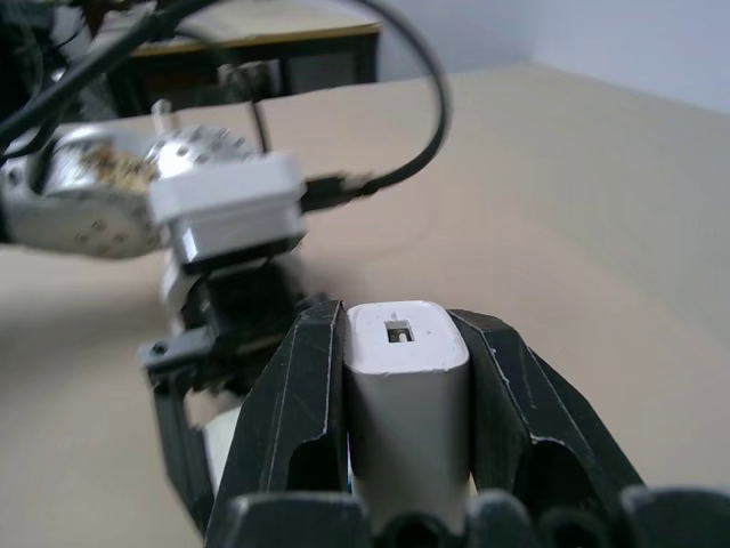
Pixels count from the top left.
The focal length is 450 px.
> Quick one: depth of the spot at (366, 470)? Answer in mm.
78
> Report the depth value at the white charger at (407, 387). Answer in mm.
73
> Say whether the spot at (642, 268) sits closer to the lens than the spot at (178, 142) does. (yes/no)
No.
